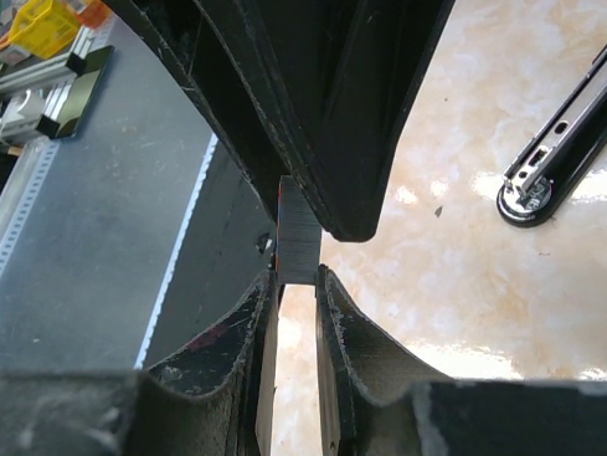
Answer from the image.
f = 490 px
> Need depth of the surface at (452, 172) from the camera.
35.5 cm
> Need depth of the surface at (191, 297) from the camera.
44.8 cm
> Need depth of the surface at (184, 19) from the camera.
12.2 cm
